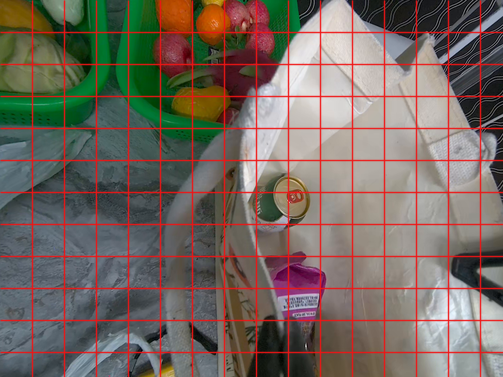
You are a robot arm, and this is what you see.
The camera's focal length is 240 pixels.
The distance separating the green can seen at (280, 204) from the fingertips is 0.202m.
